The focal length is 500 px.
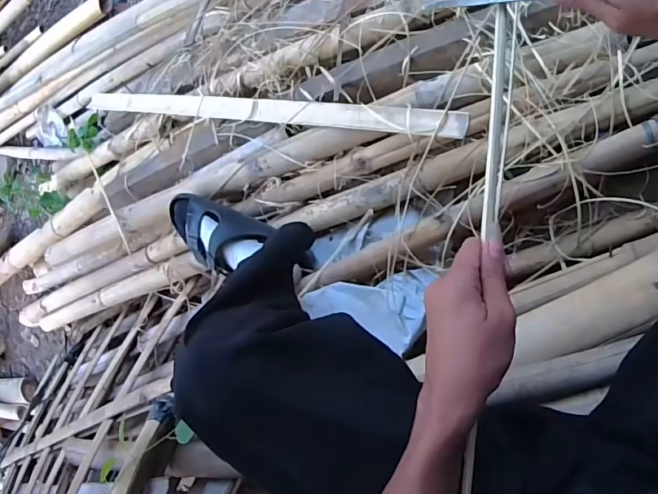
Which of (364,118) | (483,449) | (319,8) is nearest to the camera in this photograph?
(483,449)

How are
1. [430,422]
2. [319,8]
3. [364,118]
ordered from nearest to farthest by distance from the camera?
[430,422]
[364,118]
[319,8]

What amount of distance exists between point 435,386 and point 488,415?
0.19 m

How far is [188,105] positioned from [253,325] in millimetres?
689

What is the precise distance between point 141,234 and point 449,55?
729 millimetres

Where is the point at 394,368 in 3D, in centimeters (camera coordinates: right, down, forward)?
(6.1, 12.1, 48.5)

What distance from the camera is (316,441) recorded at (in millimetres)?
433

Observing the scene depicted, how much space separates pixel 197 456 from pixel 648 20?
0.74 meters

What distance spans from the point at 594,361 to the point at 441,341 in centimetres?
21.6

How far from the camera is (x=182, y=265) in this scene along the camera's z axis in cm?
96.1

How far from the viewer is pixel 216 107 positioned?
2.979ft

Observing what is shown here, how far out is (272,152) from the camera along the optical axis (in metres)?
0.80

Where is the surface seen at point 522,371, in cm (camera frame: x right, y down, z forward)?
(19.1, 13.1, 47.2)

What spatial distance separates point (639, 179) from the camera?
62.5 cm

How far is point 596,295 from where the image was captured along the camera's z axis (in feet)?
1.63

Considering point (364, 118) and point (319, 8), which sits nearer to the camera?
point (364, 118)

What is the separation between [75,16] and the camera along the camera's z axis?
1.39m

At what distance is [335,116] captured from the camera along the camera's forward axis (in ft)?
2.42

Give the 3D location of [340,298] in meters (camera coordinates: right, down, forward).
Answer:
(0.017, 0.079, 0.775)

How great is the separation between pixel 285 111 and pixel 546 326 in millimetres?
529

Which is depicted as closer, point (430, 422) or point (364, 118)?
point (430, 422)

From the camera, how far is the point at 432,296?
1.168 feet

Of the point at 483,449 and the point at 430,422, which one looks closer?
the point at 430,422
